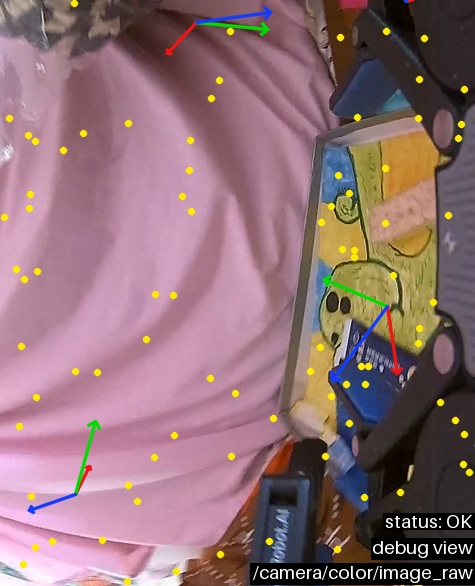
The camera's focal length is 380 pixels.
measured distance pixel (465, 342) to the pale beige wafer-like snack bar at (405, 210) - 26.7 centimeters
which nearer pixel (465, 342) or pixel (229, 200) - pixel (465, 342)
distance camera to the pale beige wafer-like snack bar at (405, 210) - 28.7 centimeters
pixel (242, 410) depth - 48.0 centimeters
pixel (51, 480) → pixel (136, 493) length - 12.5 centimeters
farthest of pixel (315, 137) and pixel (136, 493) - pixel (136, 493)
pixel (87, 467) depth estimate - 45.6 centimeters
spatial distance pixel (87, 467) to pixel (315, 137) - 51.2 centimeters
